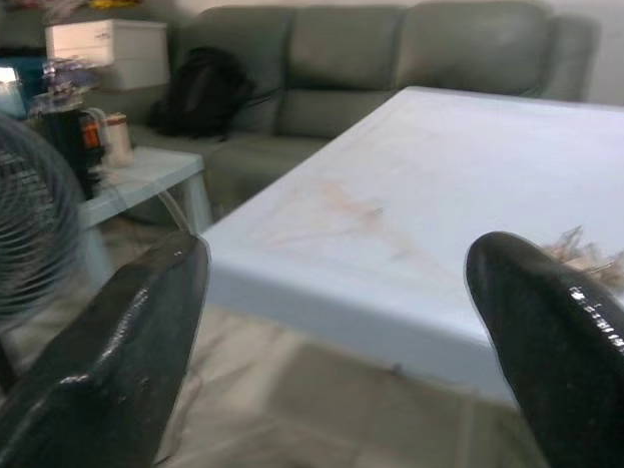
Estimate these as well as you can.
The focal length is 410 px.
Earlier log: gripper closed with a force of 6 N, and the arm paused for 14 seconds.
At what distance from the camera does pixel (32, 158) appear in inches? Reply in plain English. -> The depth is 17.2 in.
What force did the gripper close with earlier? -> The gripper closed with a force of 6 N.
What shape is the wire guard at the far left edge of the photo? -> It is round, with curved rings of wire.
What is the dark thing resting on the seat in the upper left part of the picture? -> It looks like a black backpack.
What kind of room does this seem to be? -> It looks like a living room or lounge area with a tiled floor.
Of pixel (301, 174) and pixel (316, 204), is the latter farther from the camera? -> no
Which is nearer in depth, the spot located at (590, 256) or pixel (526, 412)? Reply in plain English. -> Pretty sure it's pixel (526, 412).
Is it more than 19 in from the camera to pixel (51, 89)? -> yes
